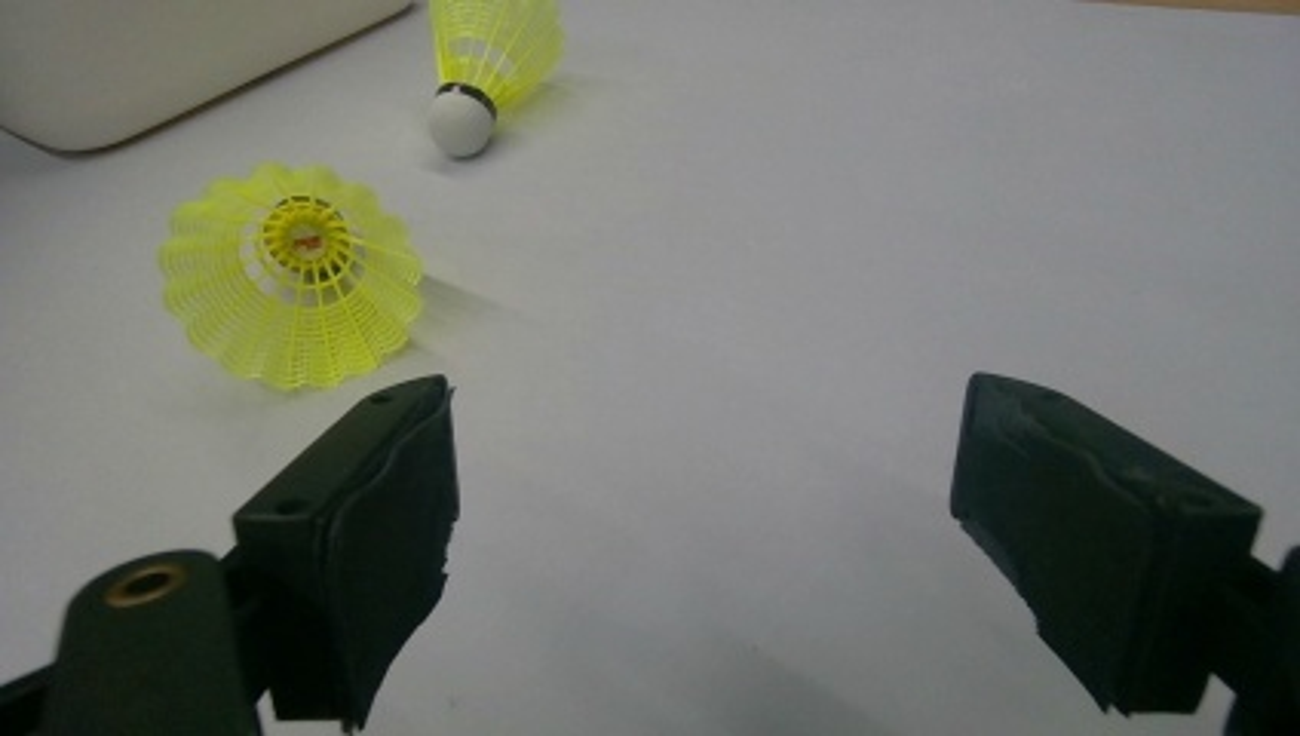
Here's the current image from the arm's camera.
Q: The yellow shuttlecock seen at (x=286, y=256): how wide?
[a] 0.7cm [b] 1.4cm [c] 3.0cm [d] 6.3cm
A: d
